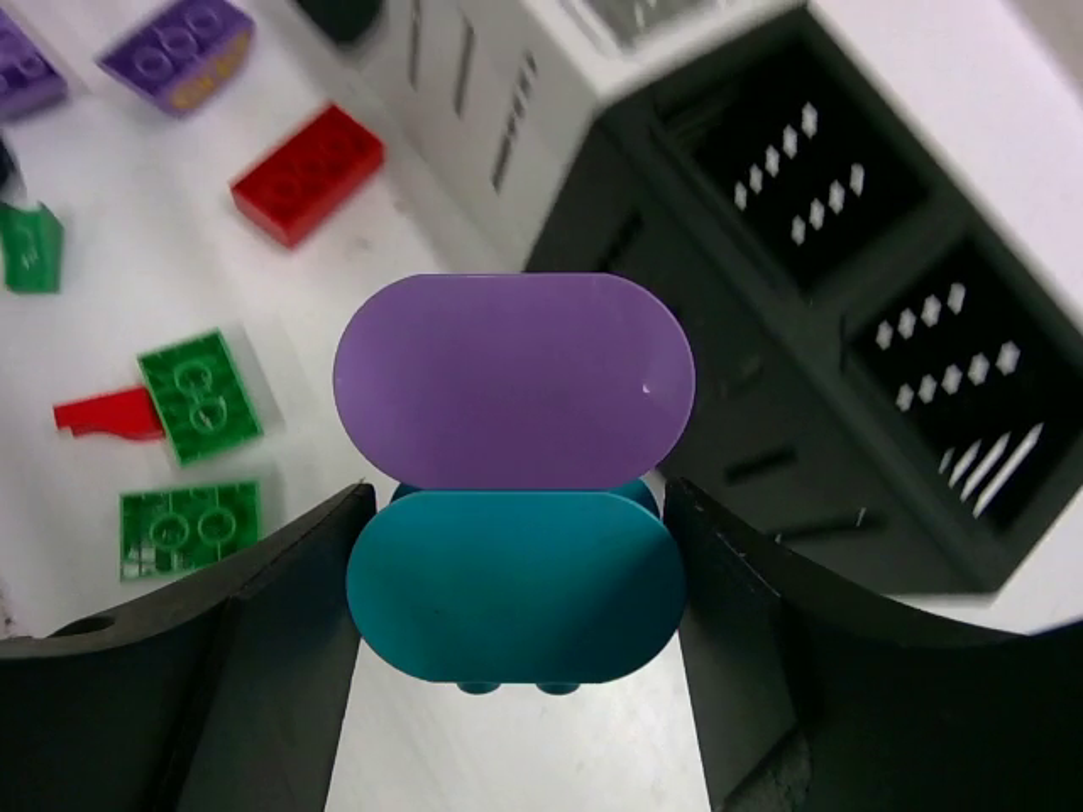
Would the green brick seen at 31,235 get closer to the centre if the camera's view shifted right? no
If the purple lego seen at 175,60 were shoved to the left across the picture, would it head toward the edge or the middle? the edge
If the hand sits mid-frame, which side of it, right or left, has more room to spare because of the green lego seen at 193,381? right
